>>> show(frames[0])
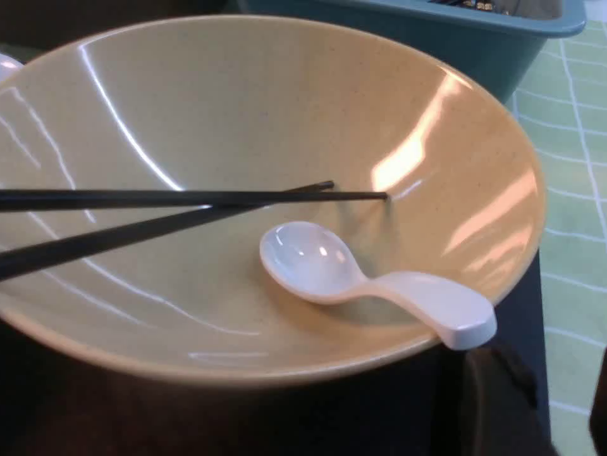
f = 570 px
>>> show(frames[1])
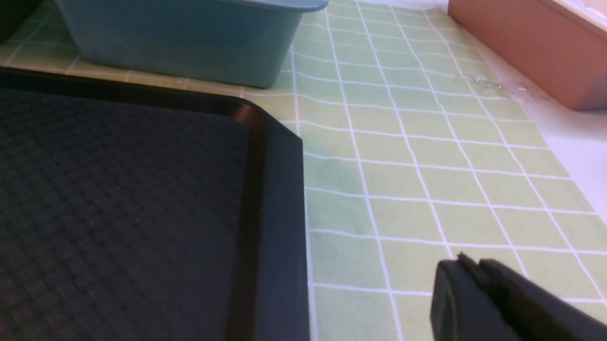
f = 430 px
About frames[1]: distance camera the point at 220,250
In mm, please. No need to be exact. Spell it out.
two hundred fifty-four millimetres

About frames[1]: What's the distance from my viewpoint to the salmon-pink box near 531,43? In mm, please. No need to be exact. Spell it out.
four hundred fifty-five millimetres

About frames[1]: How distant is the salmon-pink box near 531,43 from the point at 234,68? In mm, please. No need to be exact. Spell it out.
three hundred thirteen millimetres

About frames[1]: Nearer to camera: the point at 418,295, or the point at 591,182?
the point at 418,295

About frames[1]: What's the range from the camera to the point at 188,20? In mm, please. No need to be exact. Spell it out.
three hundred twenty-seven millimetres

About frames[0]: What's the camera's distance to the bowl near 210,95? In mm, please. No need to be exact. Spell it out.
two hundred ninety-five millimetres

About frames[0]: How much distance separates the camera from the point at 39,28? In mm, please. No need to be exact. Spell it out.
four hundred thirty-one millimetres

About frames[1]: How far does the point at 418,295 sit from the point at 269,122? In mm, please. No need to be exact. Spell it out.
one hundred sixty-two millimetres

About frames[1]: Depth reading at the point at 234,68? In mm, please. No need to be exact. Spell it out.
three hundred sixty-seven millimetres

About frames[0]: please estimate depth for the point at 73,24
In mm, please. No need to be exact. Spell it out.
four hundred eighteen millimetres

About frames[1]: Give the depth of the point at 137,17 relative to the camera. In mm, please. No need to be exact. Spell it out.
three hundred twenty-seven millimetres

